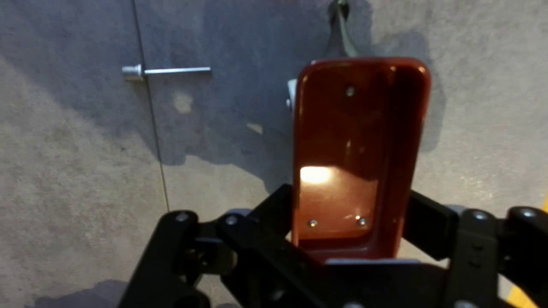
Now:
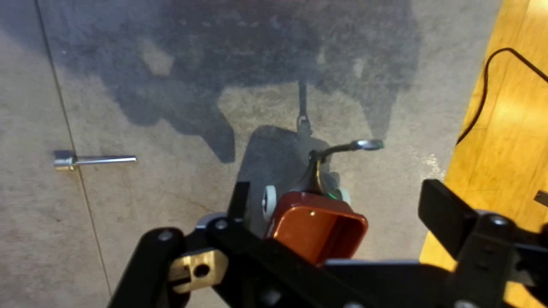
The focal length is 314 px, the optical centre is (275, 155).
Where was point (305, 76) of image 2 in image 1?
out of view
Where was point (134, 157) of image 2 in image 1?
[209, 67]
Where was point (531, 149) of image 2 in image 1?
out of view
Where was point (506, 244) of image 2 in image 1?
on the gripper
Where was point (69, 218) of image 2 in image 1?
[134, 146]
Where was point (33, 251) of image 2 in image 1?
[95, 187]
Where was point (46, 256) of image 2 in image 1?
[108, 194]
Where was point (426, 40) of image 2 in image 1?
out of view
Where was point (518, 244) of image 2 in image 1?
on the gripper
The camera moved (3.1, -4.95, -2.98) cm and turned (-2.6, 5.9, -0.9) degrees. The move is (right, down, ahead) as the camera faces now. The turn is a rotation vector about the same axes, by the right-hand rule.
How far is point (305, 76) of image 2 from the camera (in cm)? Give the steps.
Same point in image 1: out of view, so can't triangulate
Estimated depth ≈ 16.6 cm
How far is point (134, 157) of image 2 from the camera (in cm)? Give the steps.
Same point in image 1: (209, 67)
Lens distortion: small
Without the rotation = (209, 67) rotated by (2.6, -5.9, 0.9) degrees = (175, 47)
Disparity in y = 47 - 157 = -110 px
Pixels from centre = 47 - 155 = -108 px
Depth = (focal length * move down - pixels from centre * move ahead) / disparity = (314 * (-4.95) - (-108) * (-2.98)) / (-110) = (-1554.3 - 321.84) / (-110) = -1876.14 / (-110) = 17.1 cm
